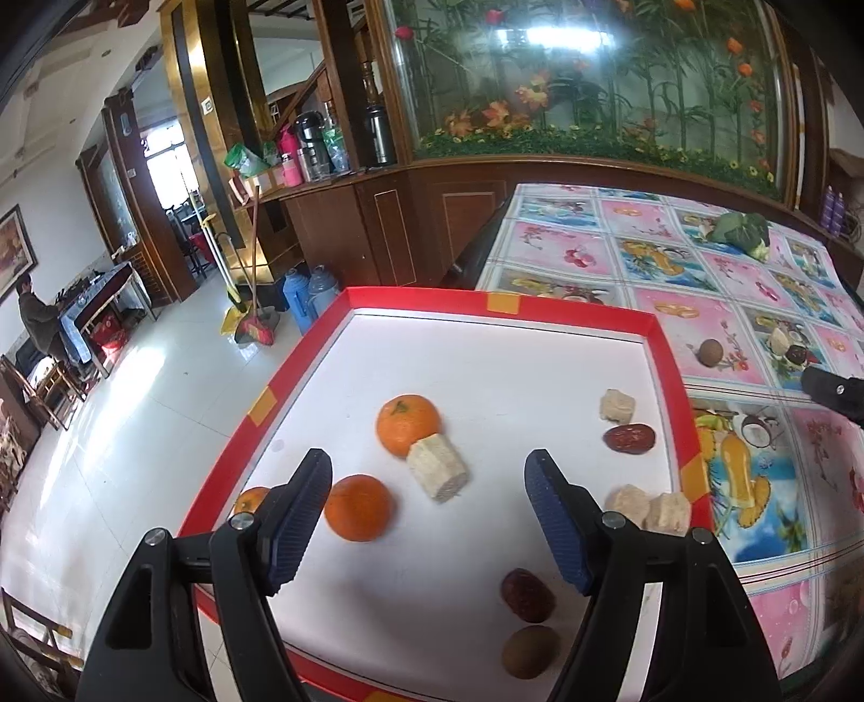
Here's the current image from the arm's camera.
Input: Would the pale cut block make it through a 5.4 centimetres-wide passage?
Output: yes
Input: Give me the range from the camera to the pale cut block. Reply in plain English.
Output: The camera is separated from the pale cut block by 14.9 centimetres.
Input: How far does the camera sit from the white tray? Reply in plain English.
Output: In camera coordinates, the white tray has a depth of 23.0 centimetres.
